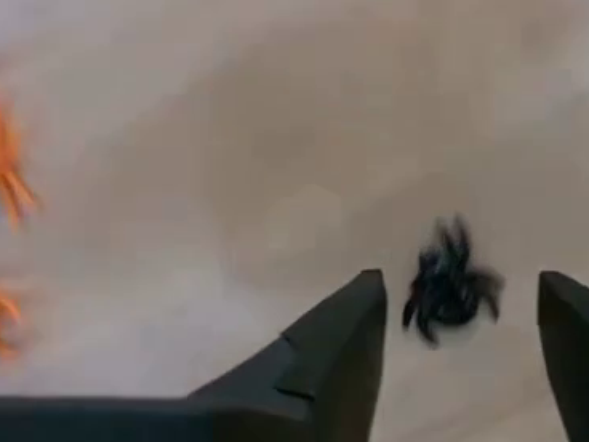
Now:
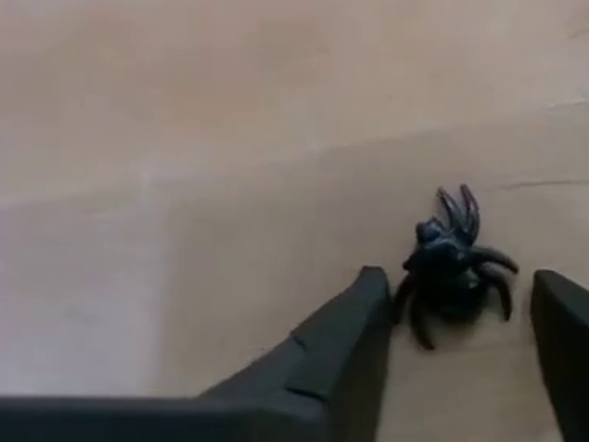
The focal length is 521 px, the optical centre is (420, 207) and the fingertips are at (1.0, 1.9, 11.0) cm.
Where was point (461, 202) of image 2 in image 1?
[456, 228]
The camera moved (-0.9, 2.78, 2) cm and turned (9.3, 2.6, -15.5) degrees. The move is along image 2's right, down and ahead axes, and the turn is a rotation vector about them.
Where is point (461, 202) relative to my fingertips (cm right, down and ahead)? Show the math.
Match in image 1: (456, 228)
Lens distortion: small
Corrected for the turn = (456, 228) rotated by (-9.3, -2.6, 15.5) degrees = (414, 319)
Parallax in y = 319 - 202 = 117 px
Pixels from centre = 319 - 207 = 112 px
Depth = (focal length * move down - pixels from centre * move ahead) / parallax = (521 * 2.78 - 112 * 2) / 117 = (1448.38 - 224) / 117 = 1224.38 / 117 = 10.5 cm
Right of the camera = (x - centre x) * depth / focal length = (461 - 420) * 10.5 / 521 = 0.8 cm
Down from the camera = (y - centre y) * depth / focal length = (202 - 207) * 10.5 / 521 = -0.1 cm
Offset = (right, down, depth) - fingertips = (0.8, -0.1, 10.5) - (1.0, 1.9, 11.0) = (-0.2, -2.0, -0.5) cm
Would the fingertips close on that exact spot? no
